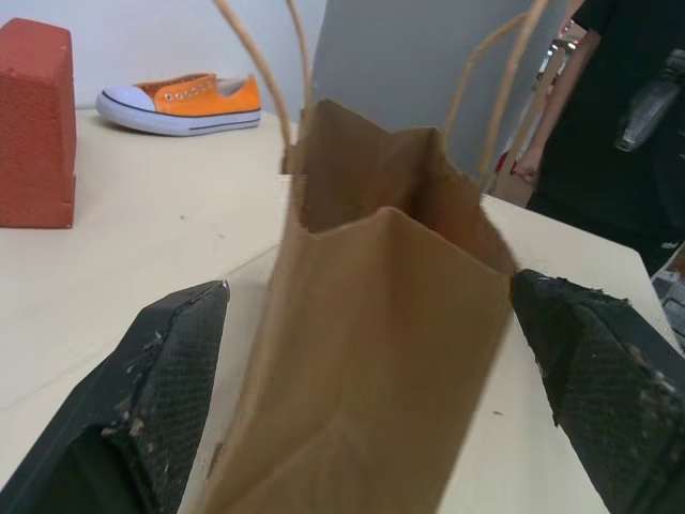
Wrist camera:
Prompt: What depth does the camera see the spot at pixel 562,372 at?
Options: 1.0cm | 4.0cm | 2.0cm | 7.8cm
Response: 7.8cm

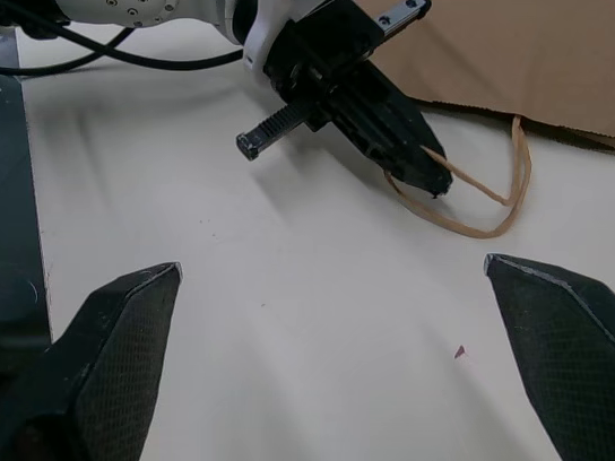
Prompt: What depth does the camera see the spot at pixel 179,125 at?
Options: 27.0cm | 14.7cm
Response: 27.0cm

